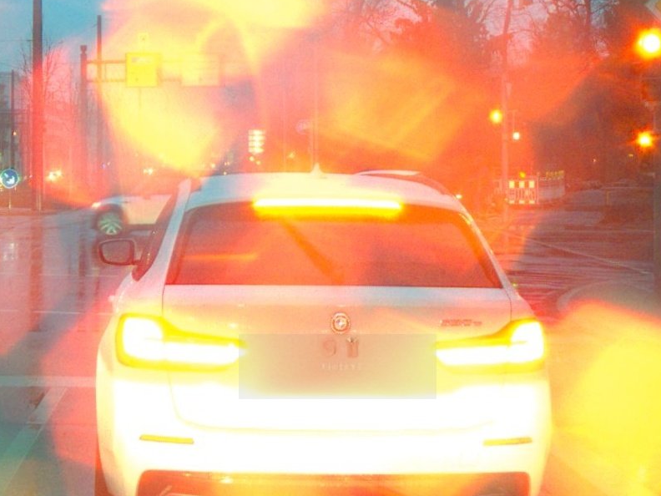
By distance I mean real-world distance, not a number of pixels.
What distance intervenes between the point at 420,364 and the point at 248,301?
0.66 meters

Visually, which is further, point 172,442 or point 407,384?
point 407,384

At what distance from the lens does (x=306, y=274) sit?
4905 millimetres

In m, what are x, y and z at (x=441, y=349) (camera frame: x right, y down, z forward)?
(0.40, 0.35, 4.94)

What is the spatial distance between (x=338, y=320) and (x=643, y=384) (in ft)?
3.61

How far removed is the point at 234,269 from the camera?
16.1 feet

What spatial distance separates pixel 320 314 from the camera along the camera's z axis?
488 cm

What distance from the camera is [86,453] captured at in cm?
492

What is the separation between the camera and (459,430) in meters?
4.95

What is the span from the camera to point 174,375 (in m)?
4.85

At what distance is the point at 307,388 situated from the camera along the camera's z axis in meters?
4.86

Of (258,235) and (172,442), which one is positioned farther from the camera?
(258,235)

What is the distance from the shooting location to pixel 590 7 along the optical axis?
16.7 metres

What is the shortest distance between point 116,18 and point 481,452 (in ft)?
214

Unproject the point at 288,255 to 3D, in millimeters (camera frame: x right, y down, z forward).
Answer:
(-155, 28, 4894)

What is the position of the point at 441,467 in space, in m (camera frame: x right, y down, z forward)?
(0.40, 0.74, 4.92)

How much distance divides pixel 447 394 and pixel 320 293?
1.88ft

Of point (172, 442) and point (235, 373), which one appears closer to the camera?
point (172, 442)

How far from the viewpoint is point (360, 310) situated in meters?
4.90

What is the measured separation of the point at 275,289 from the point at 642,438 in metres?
1.38

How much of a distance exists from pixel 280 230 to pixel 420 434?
854 millimetres
